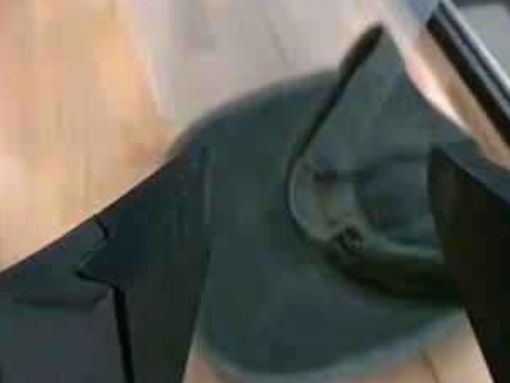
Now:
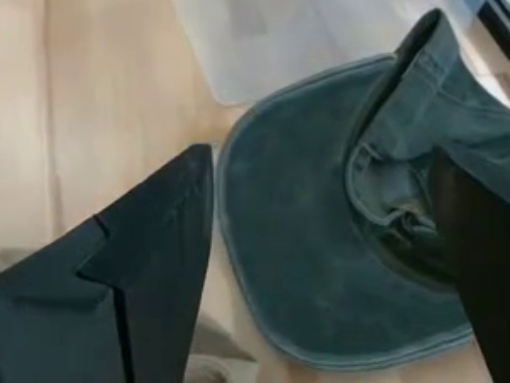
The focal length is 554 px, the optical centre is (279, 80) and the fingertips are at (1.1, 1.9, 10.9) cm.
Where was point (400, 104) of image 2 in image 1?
[343, 118]
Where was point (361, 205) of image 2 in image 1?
[302, 221]
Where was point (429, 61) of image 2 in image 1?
[372, 76]
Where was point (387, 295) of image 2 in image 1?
[325, 313]
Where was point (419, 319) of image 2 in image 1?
[356, 335]
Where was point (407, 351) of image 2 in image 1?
[344, 367]
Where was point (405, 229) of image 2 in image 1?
[346, 245]
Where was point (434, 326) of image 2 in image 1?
[372, 341]
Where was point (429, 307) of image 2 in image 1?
[367, 323]
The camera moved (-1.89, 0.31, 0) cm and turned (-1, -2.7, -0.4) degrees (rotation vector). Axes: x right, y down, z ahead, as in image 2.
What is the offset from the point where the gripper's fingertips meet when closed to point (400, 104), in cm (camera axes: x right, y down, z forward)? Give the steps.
Match in image 1: (343, 118)
Lens distortion: small
Without the rotation = (343, 118) rotated by (1, 2.7, 0.4) degrees = (369, 109)
Disparity in x = 369 - 400 = -31 px
Pixels from centre = 369 - 279 = 90 px
Depth = (focal length * move right - pixels from centre * move ahead) / disparity = (554 * (-1.89) - 90 * 0) / (-31) = (-1047.06 - 0) / (-31) = -1047.06 / (-31) = 33.8 cm
Right of the camera = (x - centre x) * depth / focal length = (400 - 279) * 33.8 / 554 = 7.4 cm
Down from the camera = (y - centre y) * depth / focal length = (104 - 80) * 33.8 / 554 = 1.5 cm
Offset = (right, down, depth) - fingertips = (7.4, 1.5, 33.8) - (1.1, 1.9, 10.9) = (6.3, -0.4, 22.9) cm
Between the fingers? no
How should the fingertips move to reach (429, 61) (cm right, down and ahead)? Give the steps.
Match in image 1: (372, 76)
Lens distortion: small
Without the rotation = (372, 76) rotated by (1, 2.7, 0.4) degrees = (399, 67)
Disparity in x = 399 - 429 = -30 px
Pixels from centre = 399 - 279 = 120 px
Depth = (focal length * move right - pixels from centre * move ahead) / disparity = (554 * (-1.89) - 120 * 0) / (-30) = (-1047.06 - 0) / (-30) = -1047.06 / (-30) = 34.9 cm
Right of the camera = (x - centre x) * depth / focal length = (429 - 279) * 34.9 / 554 = 9.4 cm
Down from the camera = (y - centre y) * depth / focal length = (61 - 80) * 34.9 / 554 = -1.2 cm
Offset = (right, down, depth) - fingertips = (9.4, -1.2, 34.9) - (1.1, 1.9, 10.9) = (8.3, -3.1, 24.0) cm
Between the fingers? no
